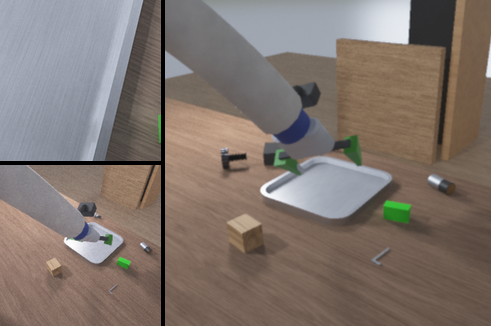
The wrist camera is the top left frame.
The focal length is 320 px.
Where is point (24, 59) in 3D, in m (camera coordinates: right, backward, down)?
(-0.039, -0.223, -0.014)

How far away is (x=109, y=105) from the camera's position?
218mm

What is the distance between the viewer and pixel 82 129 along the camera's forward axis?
0.221 m

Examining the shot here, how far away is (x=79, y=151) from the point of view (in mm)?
216

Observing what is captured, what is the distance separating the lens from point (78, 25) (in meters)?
0.245

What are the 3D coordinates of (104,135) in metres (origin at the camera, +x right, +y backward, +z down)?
(0.015, -0.211, 0.036)

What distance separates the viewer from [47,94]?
22.1 cm

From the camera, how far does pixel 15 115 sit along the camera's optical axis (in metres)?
0.210

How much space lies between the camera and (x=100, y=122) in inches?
8.53

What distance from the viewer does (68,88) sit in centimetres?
22.7

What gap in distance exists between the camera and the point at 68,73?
23.0cm
